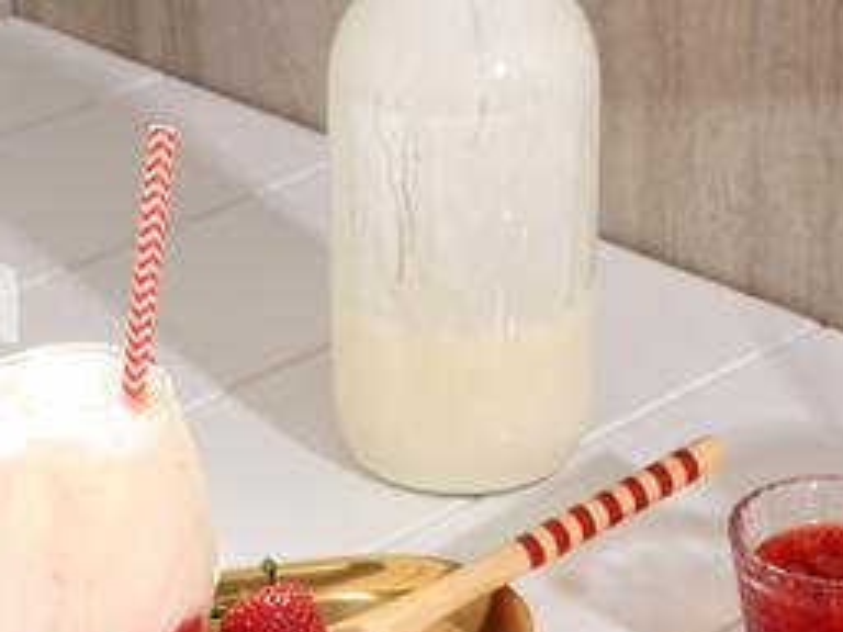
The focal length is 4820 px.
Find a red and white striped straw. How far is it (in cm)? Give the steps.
Location: (149, 261)
Edge pixels: (133, 406), (163, 126)
Span in the image = √((163 - 133)² + (406 - 126)²) = 282 px
Actual span ≈ 8.4 cm
Distance from the camera = focal length × actual span / span in the image = 4820 × 8.4 / 282 = 143.6 cm
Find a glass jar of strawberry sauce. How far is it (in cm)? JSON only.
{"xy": [841, 584], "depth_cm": 149.5}
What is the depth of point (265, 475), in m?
1.665
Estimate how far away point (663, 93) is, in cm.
176.0
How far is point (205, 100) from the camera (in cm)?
195.5
